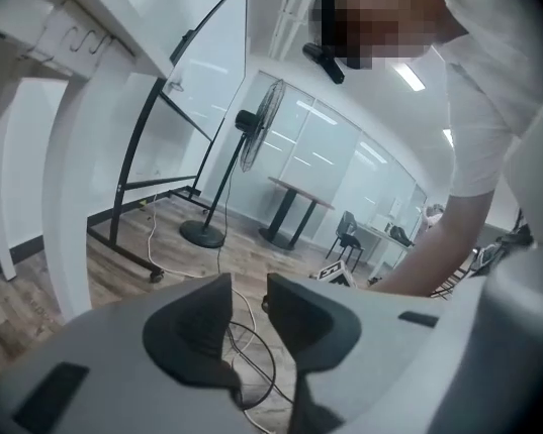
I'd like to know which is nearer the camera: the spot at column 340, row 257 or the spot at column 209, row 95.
the spot at column 209, row 95
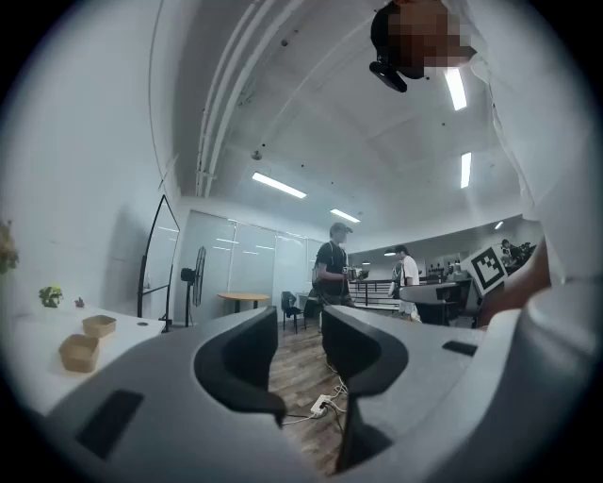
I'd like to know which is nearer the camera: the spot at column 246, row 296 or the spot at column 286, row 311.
the spot at column 246, row 296
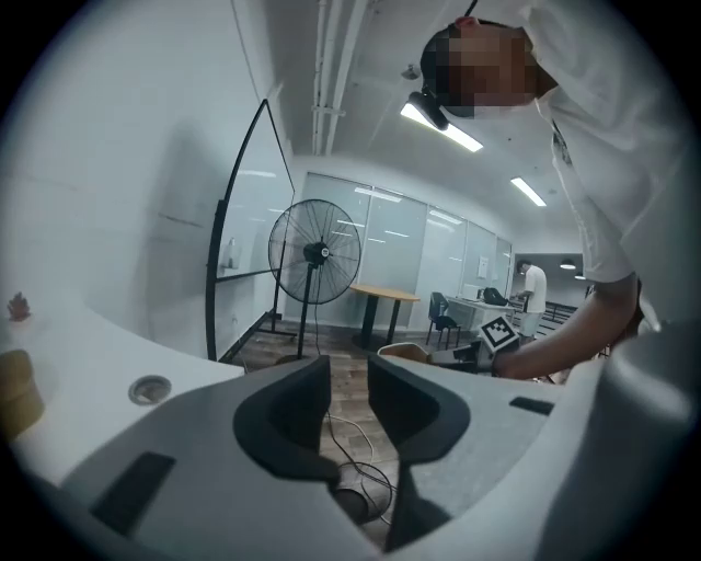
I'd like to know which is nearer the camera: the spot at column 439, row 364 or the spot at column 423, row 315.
the spot at column 439, row 364
